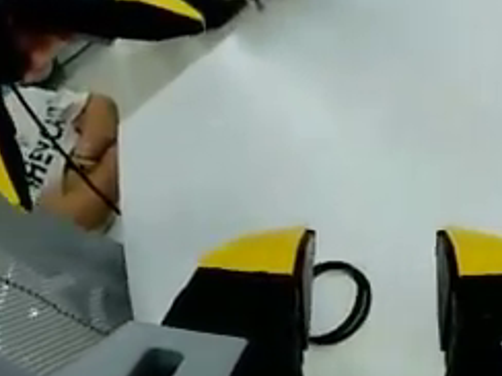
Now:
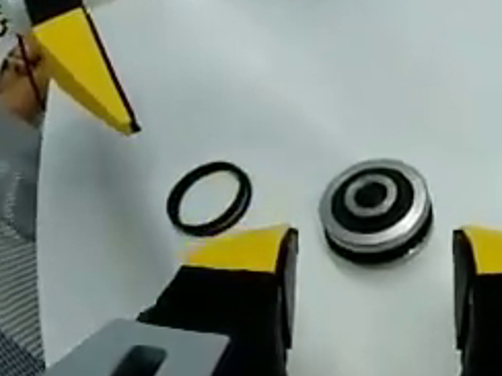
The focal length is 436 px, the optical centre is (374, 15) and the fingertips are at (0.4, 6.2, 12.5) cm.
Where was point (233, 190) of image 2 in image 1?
[352, 287]
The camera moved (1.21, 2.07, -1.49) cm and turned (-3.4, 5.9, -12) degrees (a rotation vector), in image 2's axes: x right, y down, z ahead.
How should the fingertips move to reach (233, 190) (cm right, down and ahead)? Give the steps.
Same point in image 1: (352, 287)
Lens distortion: too large to triangulate
Estimated depth ≈ 19.3 cm
Right of the camera ≈ -6.9 cm
Down from the camera ≈ 8.5 cm
Offset = (right, down, depth) - fingertips = (-6.9, 8.5, 19.3) - (0.4, 6.2, 12.5) = (-7.3, 2.3, 6.8) cm
Between the fingers? no
